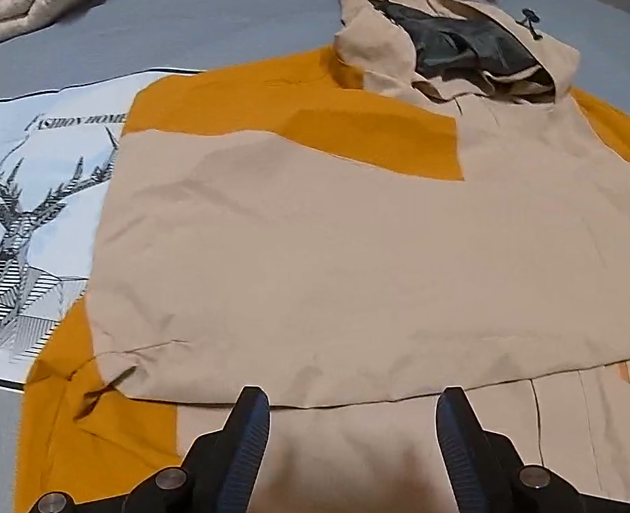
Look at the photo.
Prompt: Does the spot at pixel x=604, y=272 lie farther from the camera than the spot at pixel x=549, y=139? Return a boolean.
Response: false

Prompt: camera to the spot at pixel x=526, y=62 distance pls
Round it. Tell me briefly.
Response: Approximately 13 in.

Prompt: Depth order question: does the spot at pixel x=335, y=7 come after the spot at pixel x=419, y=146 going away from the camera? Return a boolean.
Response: true

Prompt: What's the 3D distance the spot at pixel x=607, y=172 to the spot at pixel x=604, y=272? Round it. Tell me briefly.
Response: Estimated: 5 in.

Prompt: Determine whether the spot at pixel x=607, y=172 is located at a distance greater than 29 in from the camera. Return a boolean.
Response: false

